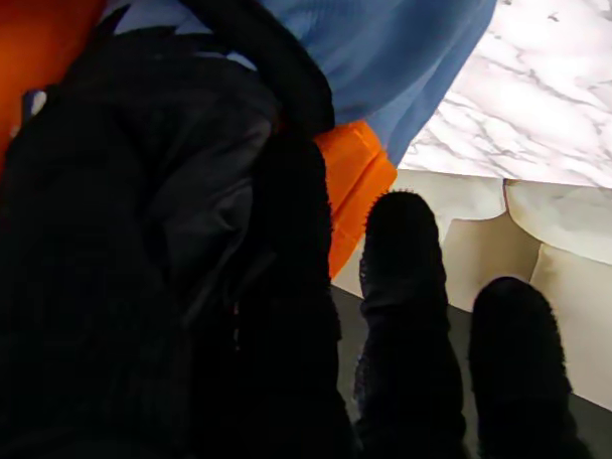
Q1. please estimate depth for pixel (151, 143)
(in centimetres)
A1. Estimated at 8.9 centimetres.

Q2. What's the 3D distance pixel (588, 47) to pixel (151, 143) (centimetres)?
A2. Around 23.4 centimetres, point to point.

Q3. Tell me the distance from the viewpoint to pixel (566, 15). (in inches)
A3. I'd estimate 9.4 inches.

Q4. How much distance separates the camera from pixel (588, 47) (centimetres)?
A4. Looks like 25.3 centimetres.

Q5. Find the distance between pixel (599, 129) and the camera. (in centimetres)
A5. I'd say 32.1 centimetres.

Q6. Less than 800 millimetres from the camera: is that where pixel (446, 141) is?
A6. yes

